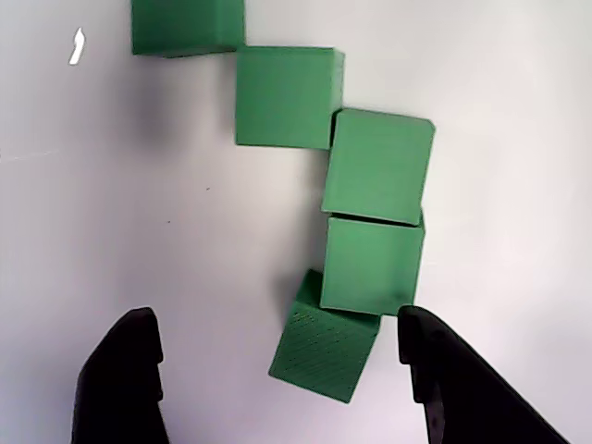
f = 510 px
estimated depth of the surface at (352,205) ... 10.9 cm
the surface at (566,145) depth value ... 11.6 cm
the surface at (502,339) depth (from camera) ... 12.9 cm
the surface at (300,246) depth ... 12.8 cm
